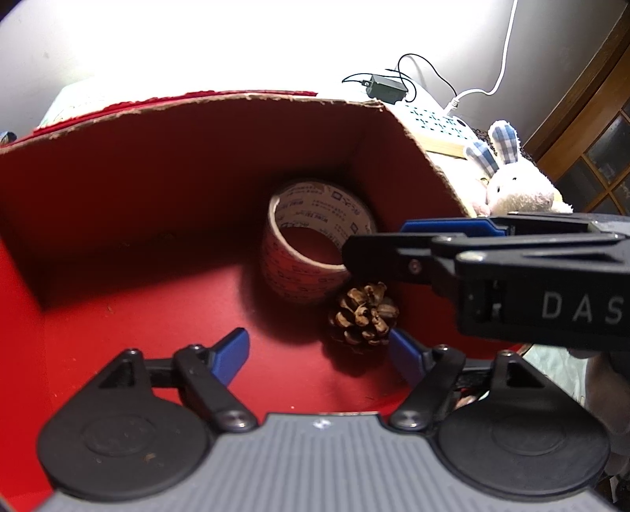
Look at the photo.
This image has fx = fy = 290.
Question: How much distance lies between the pine cone seen at 364,313 and point 76,235, point to point (inches)? Answer in a sentence.
Answer: The direct distance between the pine cone seen at 364,313 and point 76,235 works out to 8.9 inches.

Question: depth of the white rabbit plush
Measure in inches. Answer in a sentence.
Answer: The image puts the white rabbit plush at a depth of 9.2 inches.

